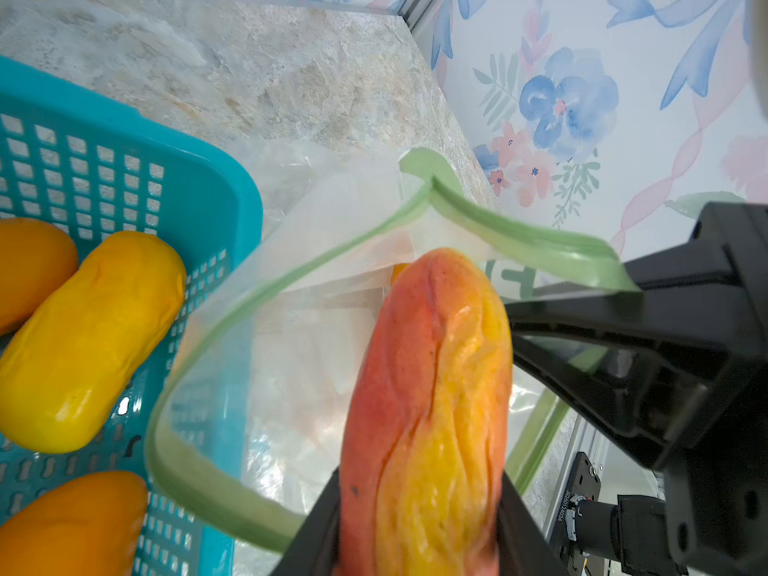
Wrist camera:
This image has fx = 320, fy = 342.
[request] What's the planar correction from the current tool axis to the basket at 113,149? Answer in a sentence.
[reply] It needs 15.9 cm to the left and 7.5 cm up.
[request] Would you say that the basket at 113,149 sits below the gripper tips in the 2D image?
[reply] No.
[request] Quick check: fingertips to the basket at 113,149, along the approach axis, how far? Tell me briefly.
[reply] 12.0 cm.
